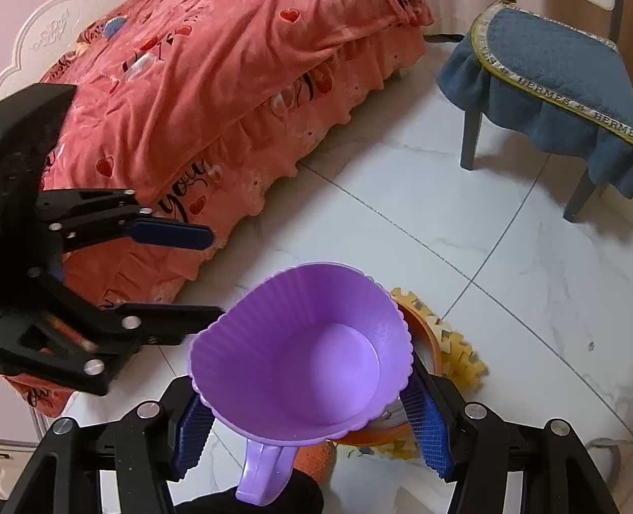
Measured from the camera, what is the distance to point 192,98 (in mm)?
553

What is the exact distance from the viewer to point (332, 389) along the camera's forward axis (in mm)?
115

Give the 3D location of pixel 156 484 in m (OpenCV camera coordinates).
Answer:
(-0.036, 0.050, 0.049)

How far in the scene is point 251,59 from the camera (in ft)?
1.897

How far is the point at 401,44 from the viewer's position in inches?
33.36

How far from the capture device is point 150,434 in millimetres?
66

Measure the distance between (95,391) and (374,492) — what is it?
0.739 m

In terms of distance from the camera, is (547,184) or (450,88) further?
(547,184)

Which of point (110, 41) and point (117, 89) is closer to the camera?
point (117, 89)

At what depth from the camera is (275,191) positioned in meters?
0.997

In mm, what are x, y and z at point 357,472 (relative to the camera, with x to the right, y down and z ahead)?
(102, 511, 612)

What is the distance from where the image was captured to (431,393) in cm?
8.6

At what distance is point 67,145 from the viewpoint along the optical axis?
21.90 inches

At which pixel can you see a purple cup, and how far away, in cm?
(309, 358), 12.6 cm

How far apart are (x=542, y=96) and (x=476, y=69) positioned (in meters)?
0.147

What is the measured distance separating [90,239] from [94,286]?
25.38 inches

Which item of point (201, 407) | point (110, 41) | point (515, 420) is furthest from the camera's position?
point (110, 41)

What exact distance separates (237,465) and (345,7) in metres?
1.259
